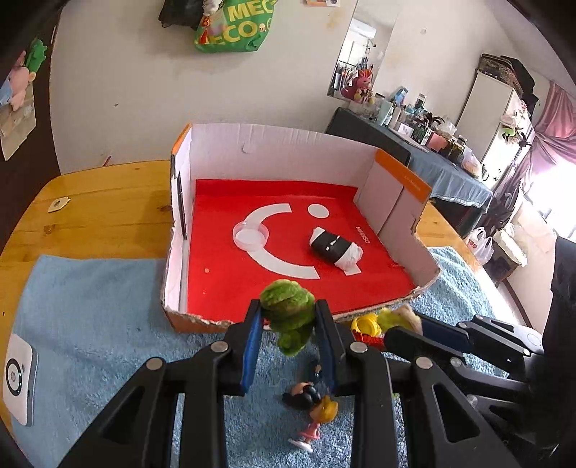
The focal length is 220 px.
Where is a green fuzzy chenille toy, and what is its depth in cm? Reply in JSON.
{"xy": [287, 304], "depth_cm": 10.7}
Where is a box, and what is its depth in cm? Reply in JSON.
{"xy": [391, 197], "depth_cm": 29.0}
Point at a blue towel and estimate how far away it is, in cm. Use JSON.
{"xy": [118, 314], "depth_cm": 15.6}
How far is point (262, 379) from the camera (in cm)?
15.5
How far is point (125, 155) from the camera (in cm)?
96.7
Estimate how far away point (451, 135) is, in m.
1.10
